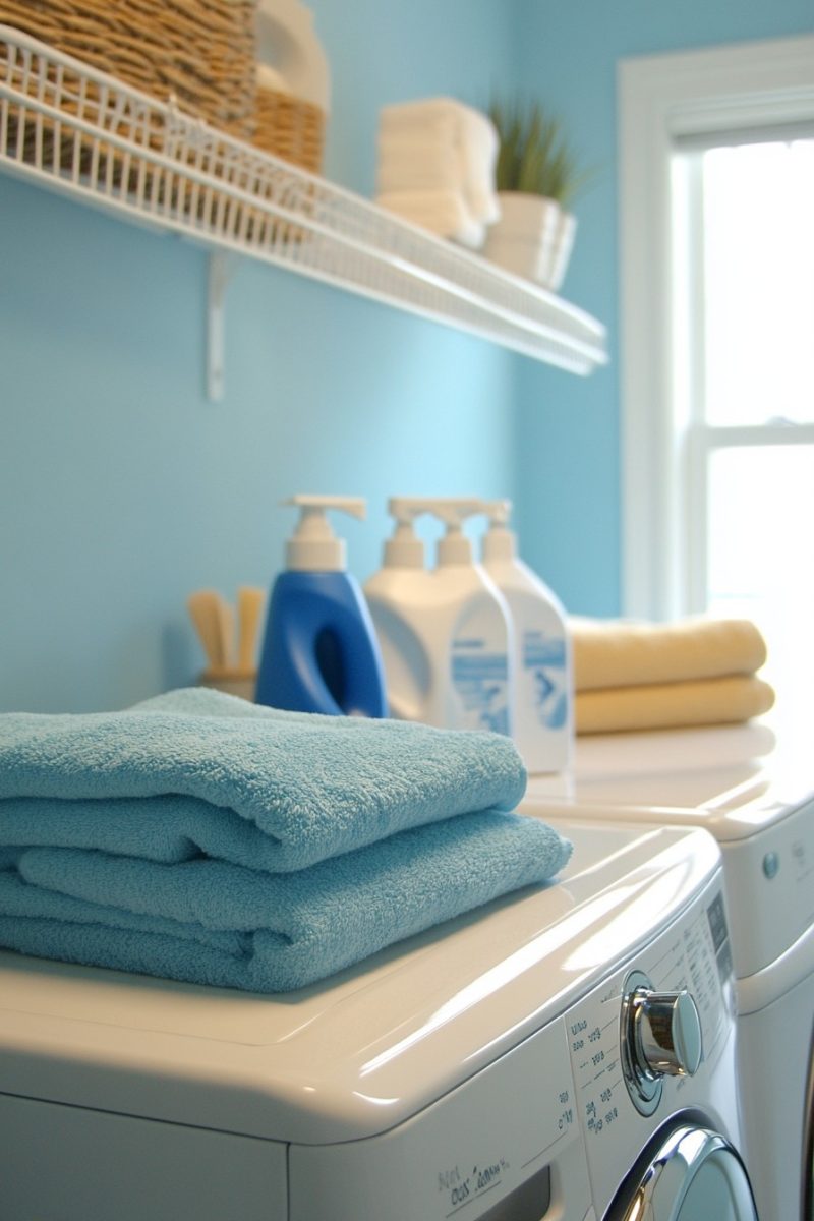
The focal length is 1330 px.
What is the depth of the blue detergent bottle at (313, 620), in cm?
118.4
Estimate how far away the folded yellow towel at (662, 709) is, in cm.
164.4
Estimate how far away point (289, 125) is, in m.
1.283
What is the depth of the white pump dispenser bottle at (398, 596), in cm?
127.0
